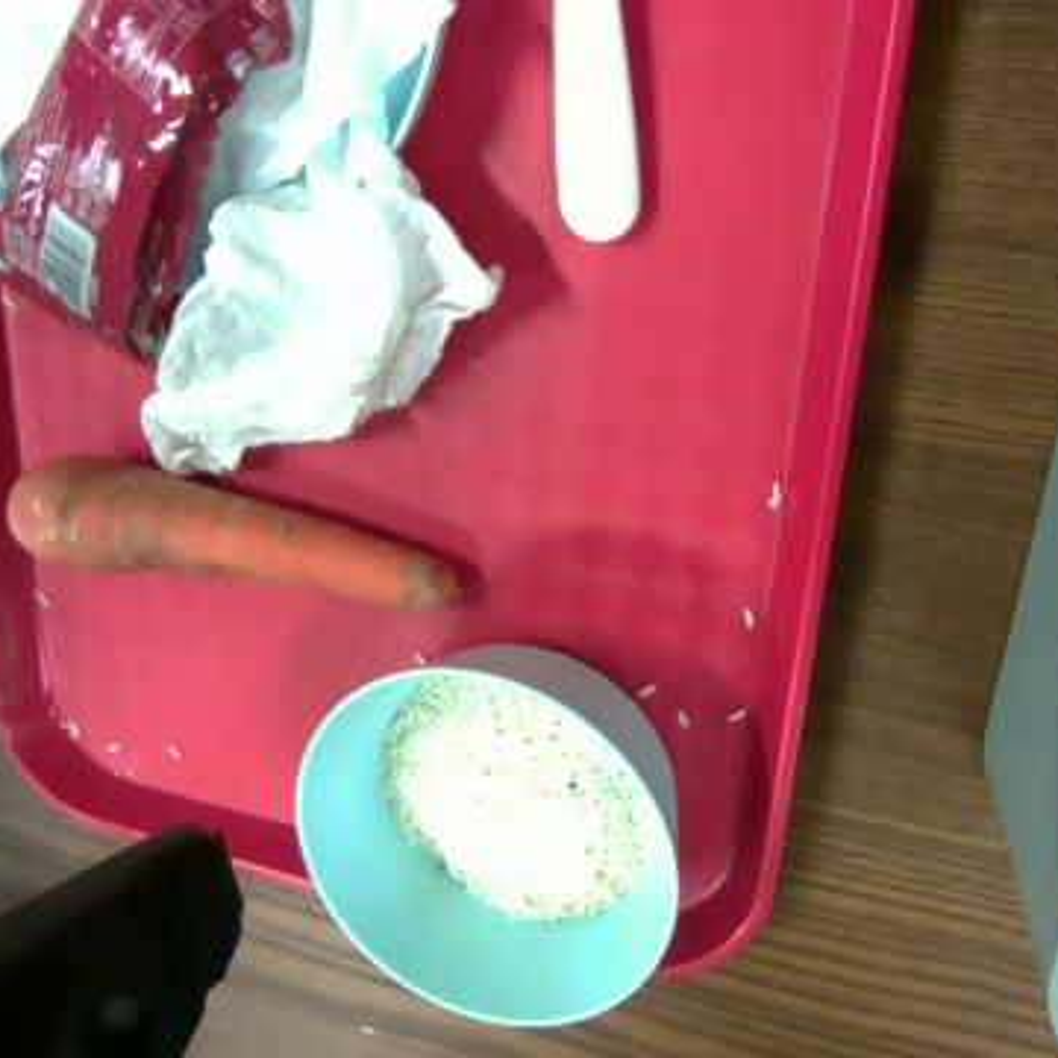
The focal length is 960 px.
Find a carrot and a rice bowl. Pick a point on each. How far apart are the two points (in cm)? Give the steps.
Carrot: pixel (224, 536), depth ≈ 29.0 cm
Rice bowl: pixel (509, 824), depth ≈ 30.9 cm
Difference in the image plane ≈ 12.6 cm
Depth difference = 30.9 − 29.0 = 1.9 cm
Distance = √(difference in the image plane² + depth difference²) = √(12.6² + 1.9²) = 12.7 cm
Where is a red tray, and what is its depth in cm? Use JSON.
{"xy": [709, 383], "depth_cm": 26.5}
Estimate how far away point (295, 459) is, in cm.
30.4
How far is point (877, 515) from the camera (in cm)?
26.6
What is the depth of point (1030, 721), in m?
0.227
